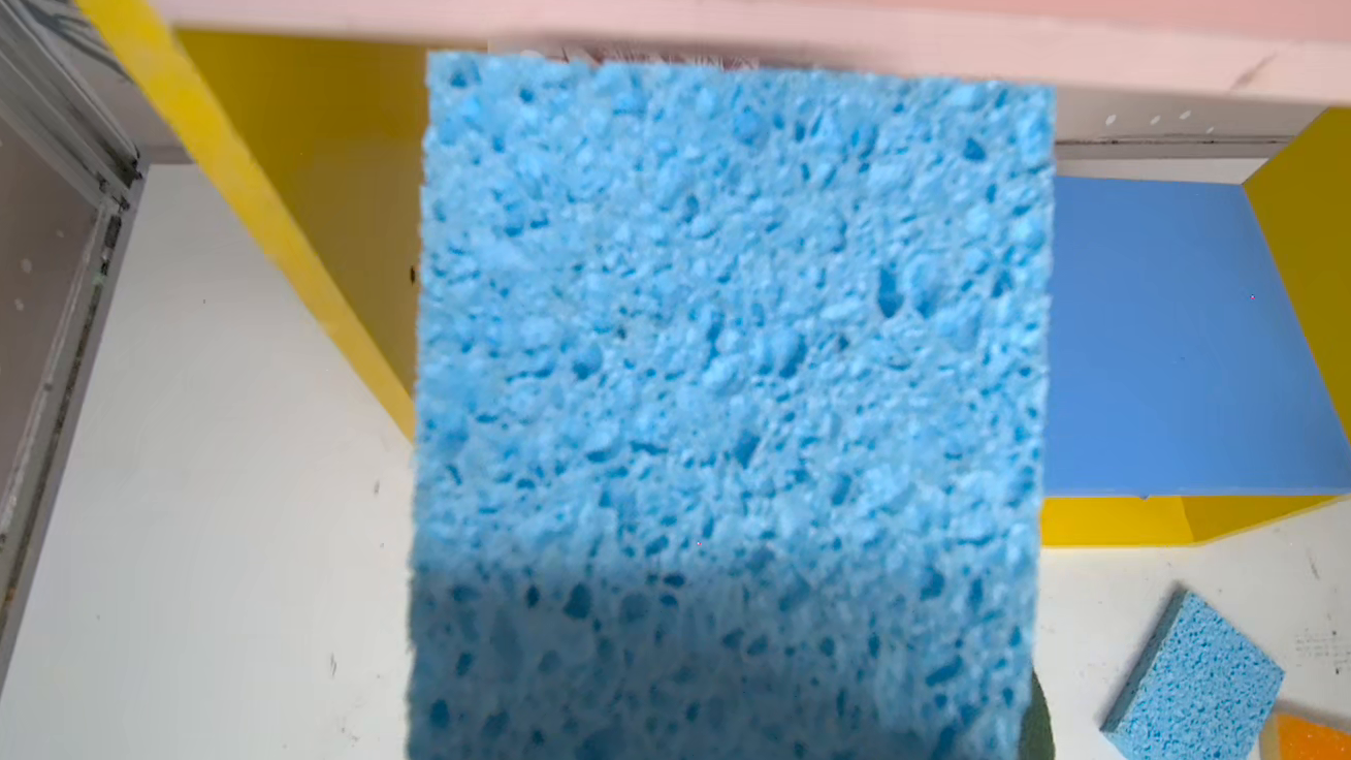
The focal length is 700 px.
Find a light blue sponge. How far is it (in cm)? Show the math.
Location: (734, 391)
Edges: (416, 530), (1036, 553)
Apparent size = sqrt((1036 - 416)**2 + (553 - 530)**2) = 620 px
Physical size ~ 7.1 cm
Depth = focal length * physical size / apparent size = 700 * 7.1 / 620 = 8.0 cm
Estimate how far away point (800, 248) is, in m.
0.081
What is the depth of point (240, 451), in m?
0.480
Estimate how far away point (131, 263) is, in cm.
52.8
